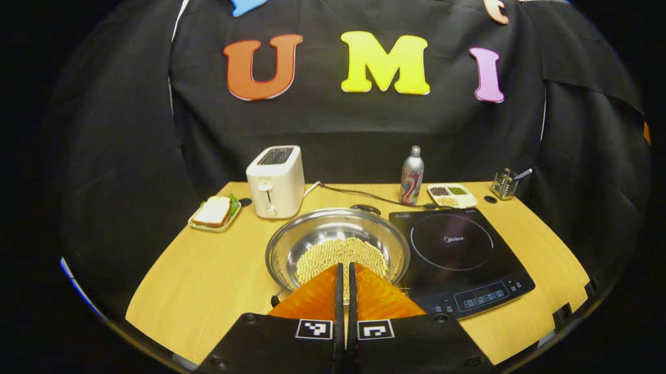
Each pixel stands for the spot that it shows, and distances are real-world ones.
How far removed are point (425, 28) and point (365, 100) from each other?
1.534ft

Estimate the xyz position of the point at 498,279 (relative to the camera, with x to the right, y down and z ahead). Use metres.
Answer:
(0.273, 0.187, 0.233)

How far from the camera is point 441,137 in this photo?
742 mm

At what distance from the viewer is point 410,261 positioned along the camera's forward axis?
0.321 m

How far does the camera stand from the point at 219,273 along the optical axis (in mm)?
352

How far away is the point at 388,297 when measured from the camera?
0.093m

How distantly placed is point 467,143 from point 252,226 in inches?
34.66

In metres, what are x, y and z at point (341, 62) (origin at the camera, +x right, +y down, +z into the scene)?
(0.021, -0.512, 0.628)

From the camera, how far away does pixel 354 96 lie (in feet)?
2.264

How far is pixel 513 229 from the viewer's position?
1.236 ft

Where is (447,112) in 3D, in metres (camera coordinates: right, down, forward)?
(0.457, -0.340, 0.694)

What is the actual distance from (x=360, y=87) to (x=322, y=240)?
0.606 meters

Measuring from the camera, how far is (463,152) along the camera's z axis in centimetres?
76.0

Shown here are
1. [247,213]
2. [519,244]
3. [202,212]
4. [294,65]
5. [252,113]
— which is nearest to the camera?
[519,244]

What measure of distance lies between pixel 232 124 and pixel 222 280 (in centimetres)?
63.7

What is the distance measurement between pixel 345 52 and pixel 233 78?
437 mm

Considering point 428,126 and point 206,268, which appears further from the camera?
point 428,126

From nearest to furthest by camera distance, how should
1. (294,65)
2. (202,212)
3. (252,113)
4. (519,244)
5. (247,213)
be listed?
(519,244) → (202,212) → (247,213) → (294,65) → (252,113)

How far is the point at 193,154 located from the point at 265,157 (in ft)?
1.455

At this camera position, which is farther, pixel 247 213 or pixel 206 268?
pixel 247 213

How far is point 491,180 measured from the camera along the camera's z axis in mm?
773

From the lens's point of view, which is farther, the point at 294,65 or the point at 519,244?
the point at 294,65

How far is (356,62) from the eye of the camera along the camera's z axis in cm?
62.8
